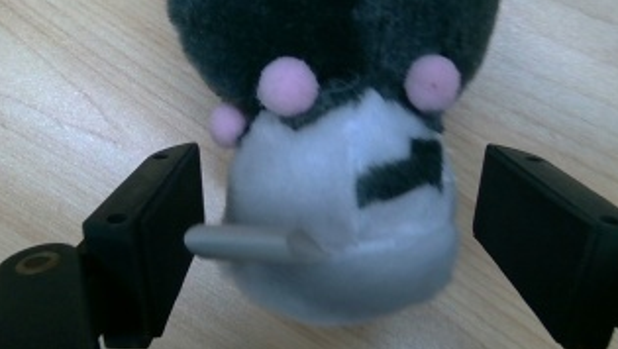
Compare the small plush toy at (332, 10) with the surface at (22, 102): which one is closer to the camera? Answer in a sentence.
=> Between the small plush toy at (332, 10) and the surface at (22, 102), the lens is nearest to the small plush toy at (332, 10).
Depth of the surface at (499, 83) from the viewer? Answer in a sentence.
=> The surface at (499, 83) has a depth from the camera of 121 millimeters.
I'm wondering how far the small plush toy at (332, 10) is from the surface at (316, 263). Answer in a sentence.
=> Measured in 3D, the distance from the surface at (316, 263) to the small plush toy at (332, 10) is 45 millimeters.
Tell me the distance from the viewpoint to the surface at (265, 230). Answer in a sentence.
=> The photo places the surface at (265, 230) at a depth of 70 millimeters.
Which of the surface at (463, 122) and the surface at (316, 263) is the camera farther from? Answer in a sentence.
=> Between the surface at (463, 122) and the surface at (316, 263), the more distant from the lens is the surface at (463, 122).
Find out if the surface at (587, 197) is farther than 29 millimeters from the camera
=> yes
